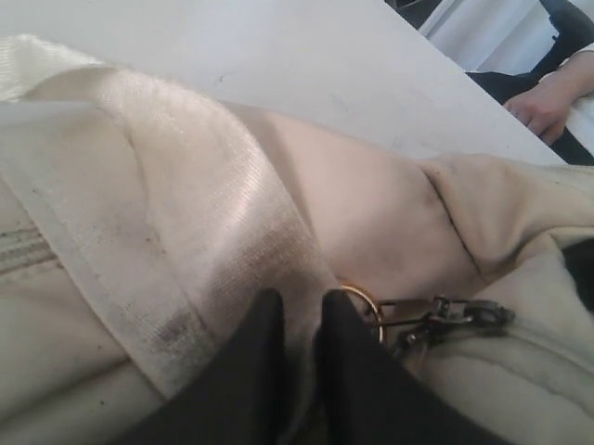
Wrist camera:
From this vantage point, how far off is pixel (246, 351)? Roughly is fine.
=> From the lens, pixel (246, 351) is about 3 inches away.
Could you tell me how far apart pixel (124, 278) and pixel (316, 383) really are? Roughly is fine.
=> The actual distance between pixel (124, 278) and pixel (316, 383) is close to 2 inches.
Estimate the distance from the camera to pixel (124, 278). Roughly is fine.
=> By my estimate, pixel (124, 278) is 4 inches from the camera.
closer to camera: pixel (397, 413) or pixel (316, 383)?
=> Checking pixel (397, 413) against pixel (316, 383), the one with less depth is pixel (397, 413).
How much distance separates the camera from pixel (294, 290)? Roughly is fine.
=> Seen from the camera, pixel (294, 290) lies at a depth of 5 inches.
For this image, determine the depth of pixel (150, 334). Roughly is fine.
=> The estimated depth of pixel (150, 334) from the camera is 4 inches.
